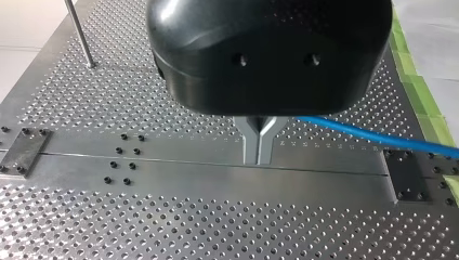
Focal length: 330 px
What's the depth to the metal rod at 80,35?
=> 64.5 cm
